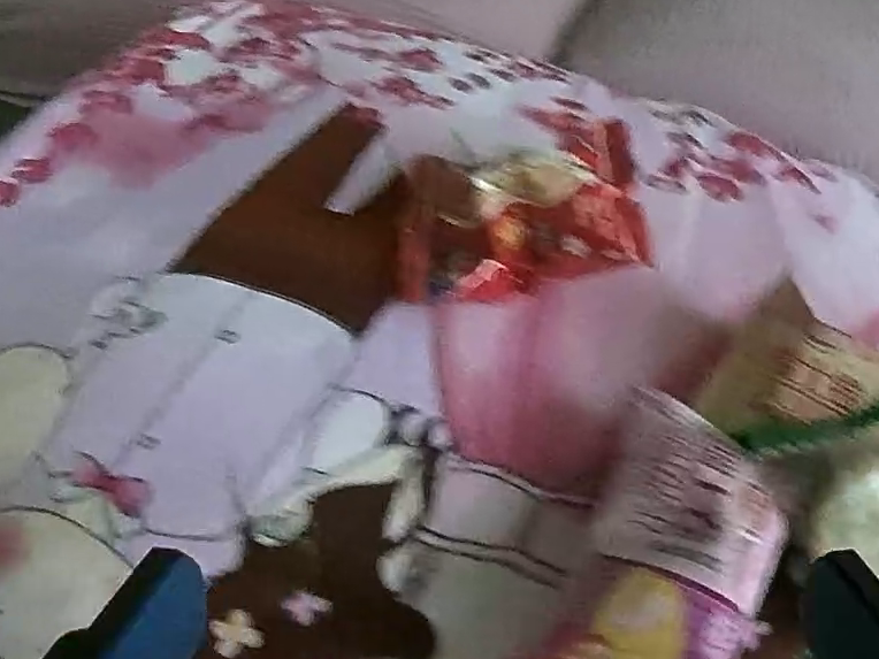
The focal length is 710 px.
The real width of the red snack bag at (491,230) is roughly 4.7 cm.
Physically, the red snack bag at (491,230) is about 8.2 cm in length.
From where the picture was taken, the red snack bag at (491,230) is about 22.7 cm away.
